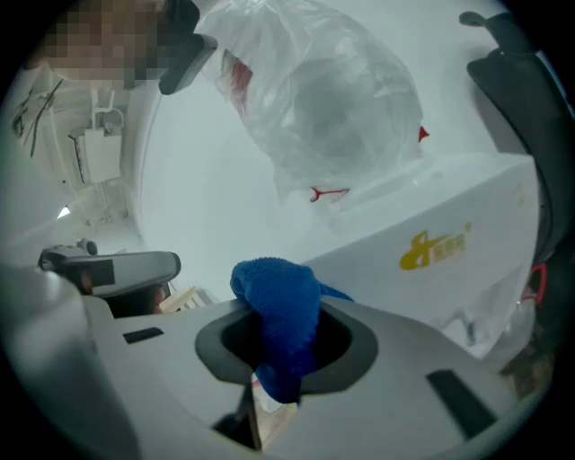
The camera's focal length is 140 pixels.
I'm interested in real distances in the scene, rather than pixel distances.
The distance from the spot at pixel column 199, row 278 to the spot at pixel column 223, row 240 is sixty-seven centimetres.
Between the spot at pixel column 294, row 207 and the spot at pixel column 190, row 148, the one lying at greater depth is the spot at pixel column 190, row 148.
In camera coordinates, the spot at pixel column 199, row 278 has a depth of ninety-nine centimetres.
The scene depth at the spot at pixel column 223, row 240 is sixty-three centimetres.
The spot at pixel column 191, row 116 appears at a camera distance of forty-five centimetres.
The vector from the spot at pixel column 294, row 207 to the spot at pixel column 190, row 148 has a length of sixty-one centimetres.
